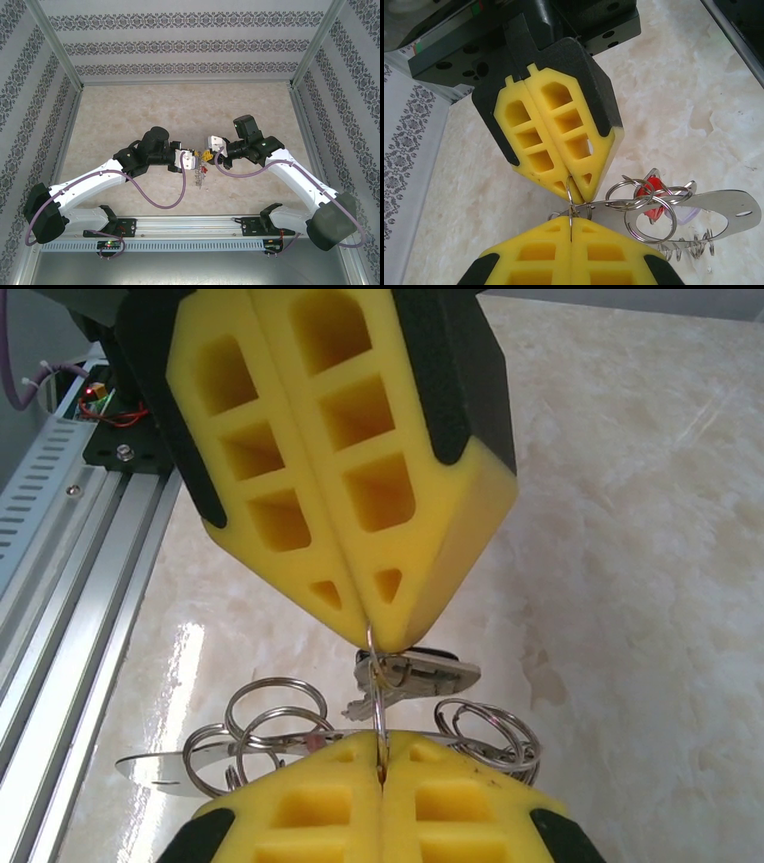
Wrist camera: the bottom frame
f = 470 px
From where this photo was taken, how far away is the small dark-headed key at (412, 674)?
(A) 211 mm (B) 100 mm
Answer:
(B) 100 mm
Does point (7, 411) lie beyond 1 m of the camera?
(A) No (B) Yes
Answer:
(A) No
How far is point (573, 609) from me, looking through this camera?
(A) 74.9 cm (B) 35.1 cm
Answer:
(B) 35.1 cm
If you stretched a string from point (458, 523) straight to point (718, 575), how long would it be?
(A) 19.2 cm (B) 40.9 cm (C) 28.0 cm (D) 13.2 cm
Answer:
(B) 40.9 cm
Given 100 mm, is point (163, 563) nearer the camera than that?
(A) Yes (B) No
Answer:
(B) No
